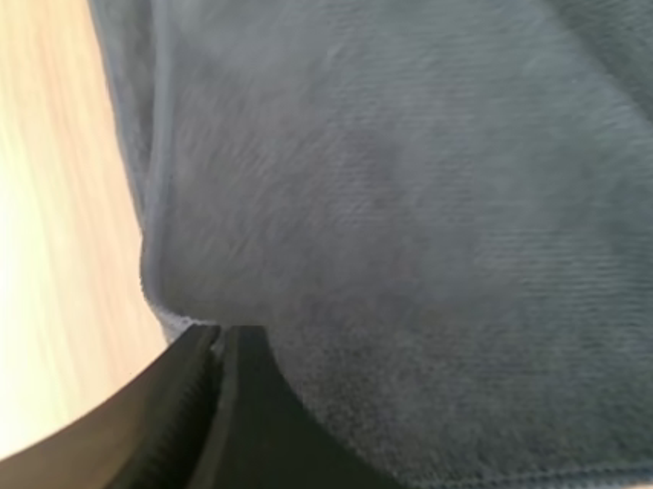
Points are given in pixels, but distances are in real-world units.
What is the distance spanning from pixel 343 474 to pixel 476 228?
121 millimetres

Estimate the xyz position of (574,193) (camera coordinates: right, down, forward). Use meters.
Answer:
(0.070, -0.015, 0.172)

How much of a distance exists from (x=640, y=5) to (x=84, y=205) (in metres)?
0.173

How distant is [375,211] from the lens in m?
0.176

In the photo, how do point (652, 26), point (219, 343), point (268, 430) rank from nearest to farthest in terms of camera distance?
point (268, 430)
point (219, 343)
point (652, 26)

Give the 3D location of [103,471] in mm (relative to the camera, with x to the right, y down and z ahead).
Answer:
(-23, 24, 62)

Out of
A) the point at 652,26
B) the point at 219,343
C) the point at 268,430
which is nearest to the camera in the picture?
the point at 268,430

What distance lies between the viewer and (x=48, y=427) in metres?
0.192

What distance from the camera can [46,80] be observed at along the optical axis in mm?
184

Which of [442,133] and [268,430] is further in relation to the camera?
[442,133]

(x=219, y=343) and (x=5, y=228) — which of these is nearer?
(x=219, y=343)

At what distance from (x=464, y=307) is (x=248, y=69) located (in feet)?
0.314

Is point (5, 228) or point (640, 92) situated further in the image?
point (5, 228)

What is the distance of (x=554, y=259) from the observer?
6.83 inches

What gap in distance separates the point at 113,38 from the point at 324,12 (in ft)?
0.221

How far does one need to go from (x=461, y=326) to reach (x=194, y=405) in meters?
0.106

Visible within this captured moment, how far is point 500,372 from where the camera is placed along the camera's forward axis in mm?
178

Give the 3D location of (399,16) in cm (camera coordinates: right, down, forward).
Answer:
(2.1, -6.7, 17.1)

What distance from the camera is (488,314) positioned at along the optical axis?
0.177 metres

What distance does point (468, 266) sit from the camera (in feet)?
0.578

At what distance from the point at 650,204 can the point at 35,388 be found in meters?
0.196

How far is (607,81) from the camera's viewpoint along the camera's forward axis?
0.166m

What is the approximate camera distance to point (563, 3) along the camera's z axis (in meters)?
0.164
